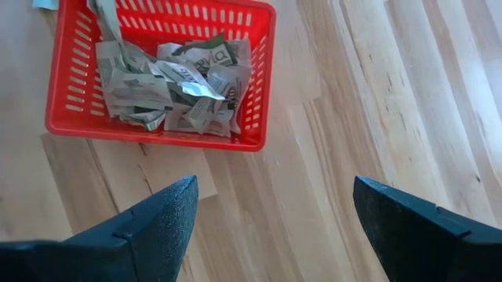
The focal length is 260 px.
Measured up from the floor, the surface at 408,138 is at 0.000 m.
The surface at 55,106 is 0.060 m above the floor.
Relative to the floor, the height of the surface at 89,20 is 0.037 m.
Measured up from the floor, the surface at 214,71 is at 0.023 m.
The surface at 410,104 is 0.000 m above the floor.
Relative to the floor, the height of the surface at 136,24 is 0.018 m.
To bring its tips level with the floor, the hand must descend 0.134 m.
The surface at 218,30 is 0.019 m above the floor.
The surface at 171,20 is 0.025 m above the floor.
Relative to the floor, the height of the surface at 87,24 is 0.039 m.
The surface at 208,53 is 0.016 m above the floor.
